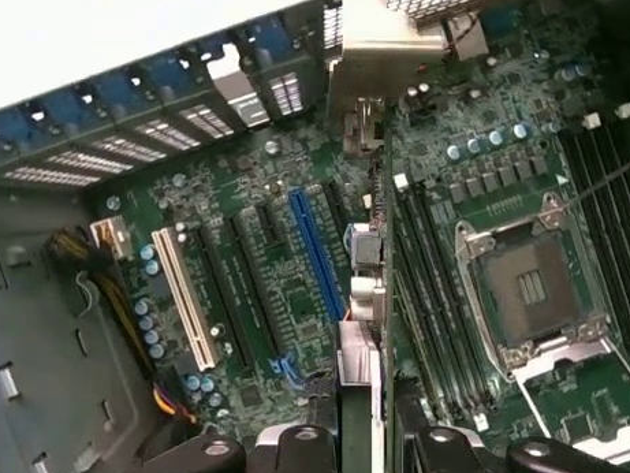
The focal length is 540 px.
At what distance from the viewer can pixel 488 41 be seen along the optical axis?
0.313 metres

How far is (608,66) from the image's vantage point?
315 millimetres

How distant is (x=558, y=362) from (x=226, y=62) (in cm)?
25.1

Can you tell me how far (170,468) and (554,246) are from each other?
0.282 metres

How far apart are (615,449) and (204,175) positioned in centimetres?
27.0

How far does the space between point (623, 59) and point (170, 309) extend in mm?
306

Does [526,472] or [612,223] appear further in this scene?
[612,223]

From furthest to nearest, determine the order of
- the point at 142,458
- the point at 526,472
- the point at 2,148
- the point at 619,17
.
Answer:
the point at 619,17 → the point at 142,458 → the point at 2,148 → the point at 526,472

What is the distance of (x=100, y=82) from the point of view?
0.197 meters

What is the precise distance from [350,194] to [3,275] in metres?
0.183

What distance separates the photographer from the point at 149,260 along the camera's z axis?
1.050 feet

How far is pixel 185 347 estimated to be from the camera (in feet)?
1.065

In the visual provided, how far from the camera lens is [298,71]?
229 millimetres

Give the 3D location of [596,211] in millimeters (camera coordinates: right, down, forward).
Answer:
(169, -15, 316)

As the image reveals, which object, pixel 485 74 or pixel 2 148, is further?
pixel 485 74

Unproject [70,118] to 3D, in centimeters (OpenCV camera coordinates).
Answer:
(-9.3, -4.5, 20.6)

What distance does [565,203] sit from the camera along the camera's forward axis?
31.8cm

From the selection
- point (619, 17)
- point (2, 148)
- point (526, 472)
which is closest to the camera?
point (526, 472)

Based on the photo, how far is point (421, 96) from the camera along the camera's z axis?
0.316m

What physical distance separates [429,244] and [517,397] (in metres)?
0.107

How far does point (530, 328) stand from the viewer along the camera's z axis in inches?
12.53

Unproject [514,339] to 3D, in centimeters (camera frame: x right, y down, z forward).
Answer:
(11.9, 6.2, 31.8)

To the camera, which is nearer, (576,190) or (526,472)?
(526,472)
